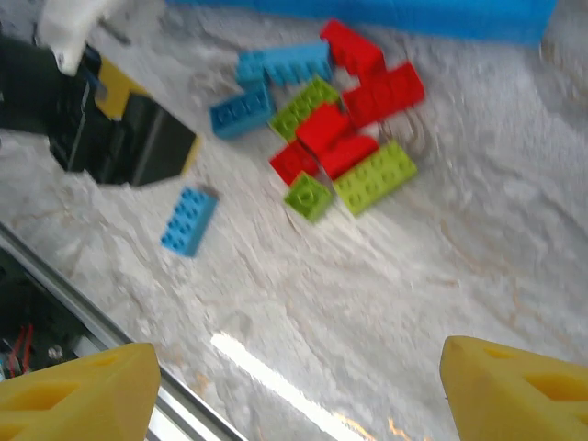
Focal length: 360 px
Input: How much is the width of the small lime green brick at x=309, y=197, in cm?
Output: 3.7cm.
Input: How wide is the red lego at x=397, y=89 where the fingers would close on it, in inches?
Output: 1.4in.
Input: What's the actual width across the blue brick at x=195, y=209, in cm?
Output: 3.5cm.
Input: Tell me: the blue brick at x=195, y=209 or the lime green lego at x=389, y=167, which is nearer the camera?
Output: The lime green lego.
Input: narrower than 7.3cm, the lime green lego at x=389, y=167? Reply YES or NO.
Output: YES.
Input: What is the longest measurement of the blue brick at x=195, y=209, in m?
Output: 0.063m.
